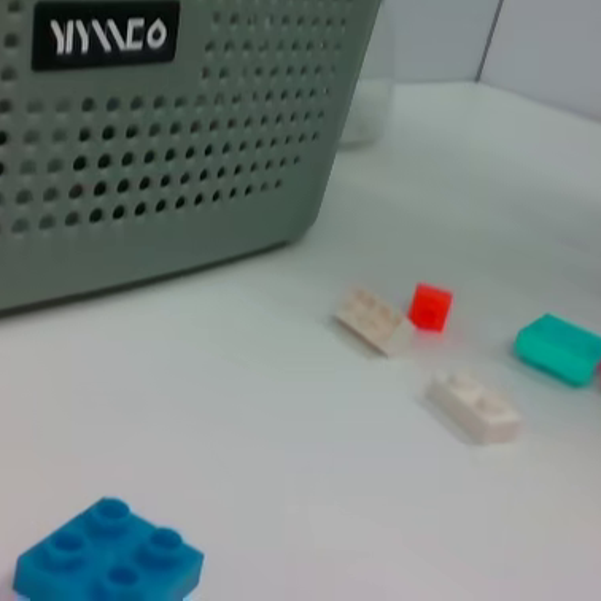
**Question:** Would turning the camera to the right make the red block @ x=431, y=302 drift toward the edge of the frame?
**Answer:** No.

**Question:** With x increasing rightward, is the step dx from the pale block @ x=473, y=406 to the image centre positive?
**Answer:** No.

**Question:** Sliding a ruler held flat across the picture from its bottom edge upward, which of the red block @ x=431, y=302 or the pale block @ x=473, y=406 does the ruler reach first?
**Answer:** The pale block.

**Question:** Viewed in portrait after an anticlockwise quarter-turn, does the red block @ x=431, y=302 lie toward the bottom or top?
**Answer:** Top.

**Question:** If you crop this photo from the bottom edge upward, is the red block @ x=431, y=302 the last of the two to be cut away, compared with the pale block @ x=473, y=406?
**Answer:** Yes.

